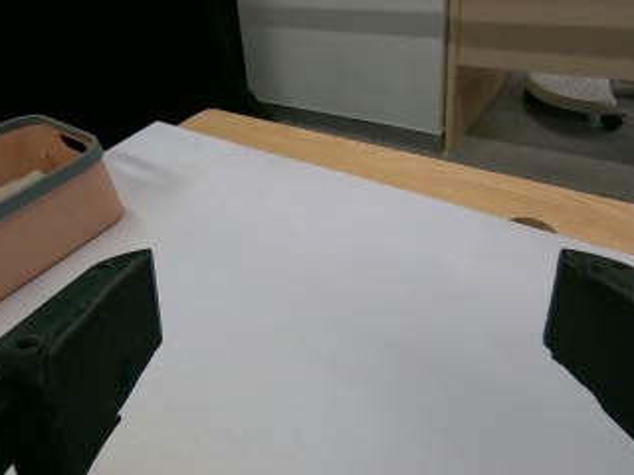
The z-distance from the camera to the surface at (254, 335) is 331 millimetres.
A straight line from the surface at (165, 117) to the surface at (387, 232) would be 1349 millimetres long.
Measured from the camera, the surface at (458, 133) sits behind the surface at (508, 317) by 1270 millimetres.
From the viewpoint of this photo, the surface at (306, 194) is 460 millimetres away.
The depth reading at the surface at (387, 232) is 396 millimetres.
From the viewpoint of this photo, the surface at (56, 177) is 397 millimetres away.
